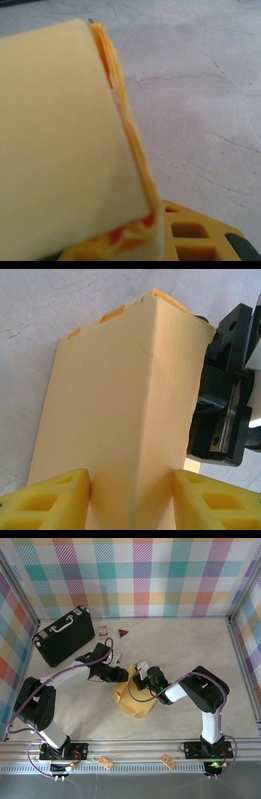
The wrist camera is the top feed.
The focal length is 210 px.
measured depth of the point at (142,92) (centimeters) ... 17.4
depth of the point at (125,237) (centimeters) ... 6.1
the point at (220,101) camera distance (centimeters) ... 15.4
the point at (45,231) range from camera (centimeters) ... 5.7
the point at (35,27) distance to camera (centimeters) ... 27.9
